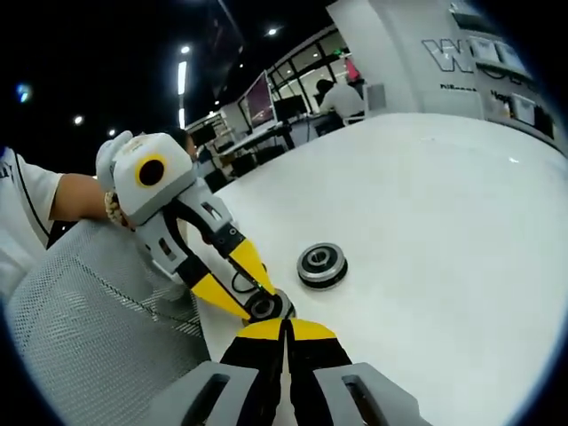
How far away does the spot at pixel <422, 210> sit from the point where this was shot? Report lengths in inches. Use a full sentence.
From the lens, the spot at pixel <422, 210> is about 7.0 inches away.
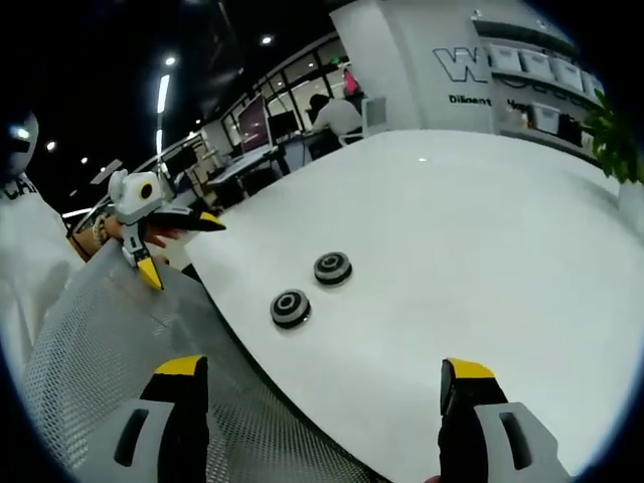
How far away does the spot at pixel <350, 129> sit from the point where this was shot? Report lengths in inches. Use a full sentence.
From the lens, the spot at pixel <350, 129> is about 69.7 inches away.
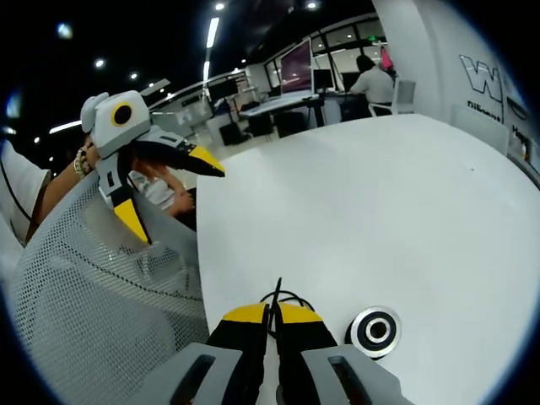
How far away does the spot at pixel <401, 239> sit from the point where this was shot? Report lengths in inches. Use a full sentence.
From the lens, the spot at pixel <401, 239> is about 6.4 inches away.
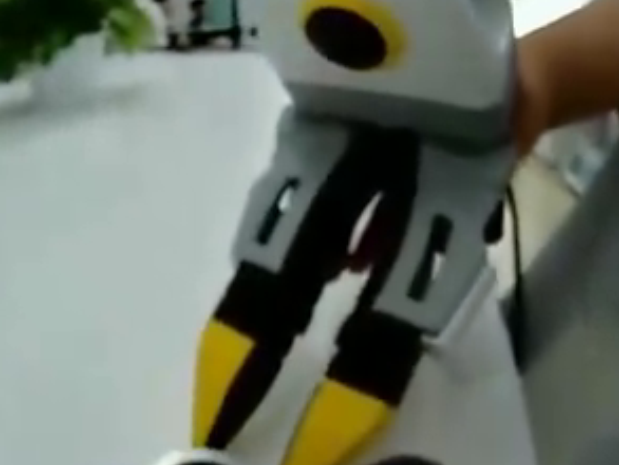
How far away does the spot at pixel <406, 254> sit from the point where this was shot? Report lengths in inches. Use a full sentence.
From the lens, the spot at pixel <406, 254> is about 5.2 inches away.
